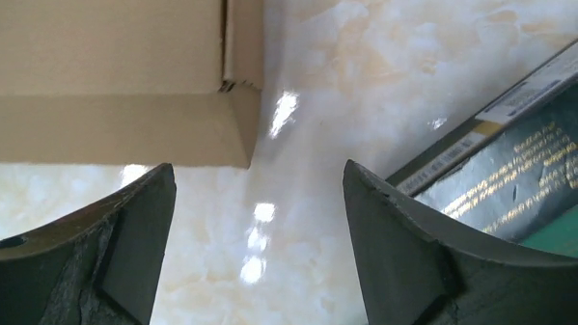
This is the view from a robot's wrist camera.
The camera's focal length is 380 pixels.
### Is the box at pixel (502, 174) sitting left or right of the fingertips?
right

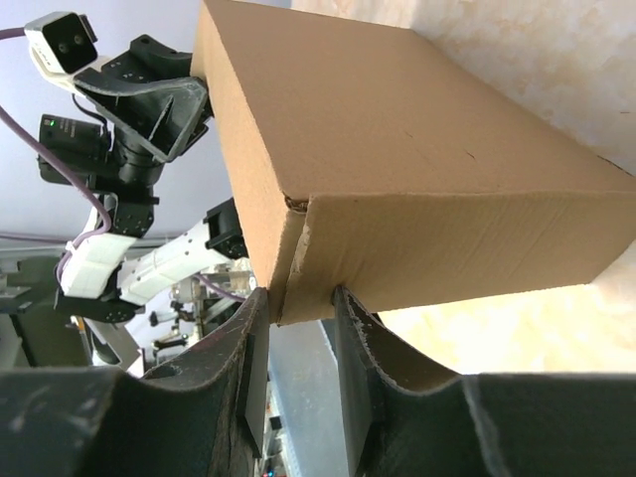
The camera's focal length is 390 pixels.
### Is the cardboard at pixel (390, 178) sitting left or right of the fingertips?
right

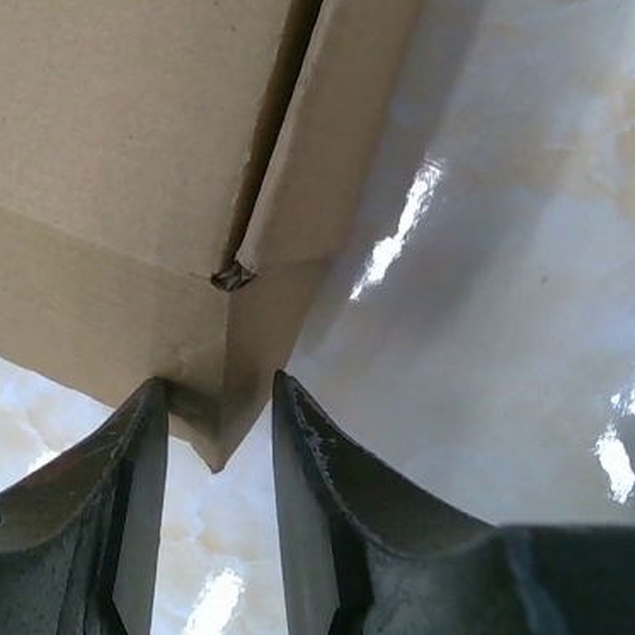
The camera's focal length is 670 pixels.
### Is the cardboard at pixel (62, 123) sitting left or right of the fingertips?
left

